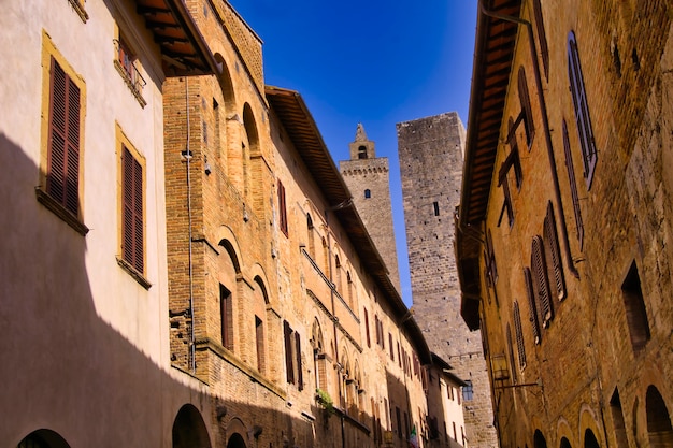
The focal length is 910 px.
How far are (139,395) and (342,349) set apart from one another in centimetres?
1516

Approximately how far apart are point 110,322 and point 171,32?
4.59 m

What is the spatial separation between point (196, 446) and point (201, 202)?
358 centimetres

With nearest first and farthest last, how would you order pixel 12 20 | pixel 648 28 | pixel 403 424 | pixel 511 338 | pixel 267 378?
pixel 648 28
pixel 12 20
pixel 267 378
pixel 511 338
pixel 403 424

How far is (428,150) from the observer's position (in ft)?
194

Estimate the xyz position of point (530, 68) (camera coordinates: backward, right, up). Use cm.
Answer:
(-1284, 275, 221)

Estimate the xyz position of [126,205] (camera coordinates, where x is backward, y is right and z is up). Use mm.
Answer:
(-10883, -2523, 219)

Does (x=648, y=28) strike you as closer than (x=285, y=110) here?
Yes

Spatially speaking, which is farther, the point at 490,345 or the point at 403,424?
the point at 403,424

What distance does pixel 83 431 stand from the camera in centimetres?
881

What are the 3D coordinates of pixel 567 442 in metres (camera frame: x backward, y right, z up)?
(-14.05, 3.57, -3.38)

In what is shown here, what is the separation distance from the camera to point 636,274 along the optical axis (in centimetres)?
852

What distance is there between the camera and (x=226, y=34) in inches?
650

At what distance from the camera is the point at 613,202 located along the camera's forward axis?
870cm

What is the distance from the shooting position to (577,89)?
31.9 ft

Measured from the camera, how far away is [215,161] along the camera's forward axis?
14.9 m

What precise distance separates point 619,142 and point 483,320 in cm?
2181

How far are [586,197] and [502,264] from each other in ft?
30.1

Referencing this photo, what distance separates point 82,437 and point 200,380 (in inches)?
155

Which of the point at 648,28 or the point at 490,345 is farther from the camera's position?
the point at 490,345

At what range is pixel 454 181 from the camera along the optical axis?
5791 centimetres

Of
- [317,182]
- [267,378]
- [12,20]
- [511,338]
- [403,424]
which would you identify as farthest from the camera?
[403,424]

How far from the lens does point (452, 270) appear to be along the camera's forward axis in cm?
5566
